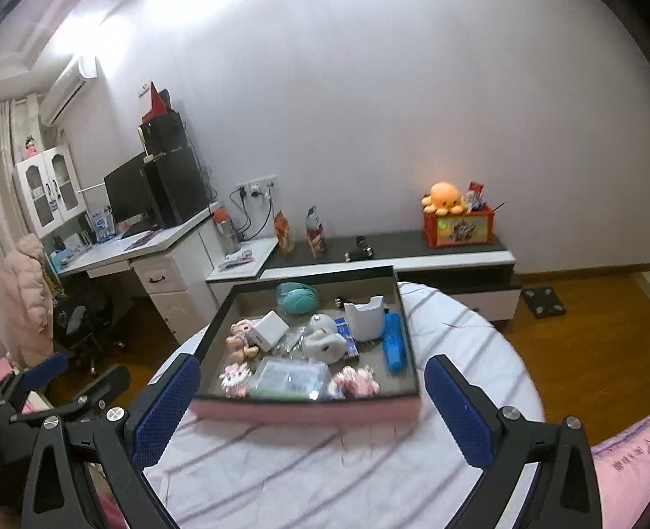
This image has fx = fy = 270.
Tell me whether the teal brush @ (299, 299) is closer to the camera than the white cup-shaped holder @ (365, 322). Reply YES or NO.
NO
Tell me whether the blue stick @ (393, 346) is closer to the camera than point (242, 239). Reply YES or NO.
YES
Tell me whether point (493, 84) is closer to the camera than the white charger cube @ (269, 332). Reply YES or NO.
NO
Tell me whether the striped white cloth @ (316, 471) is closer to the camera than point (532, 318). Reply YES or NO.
YES
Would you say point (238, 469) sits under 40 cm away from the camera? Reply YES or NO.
YES
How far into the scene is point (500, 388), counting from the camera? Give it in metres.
Point (500, 388) sits about 0.242 m away.
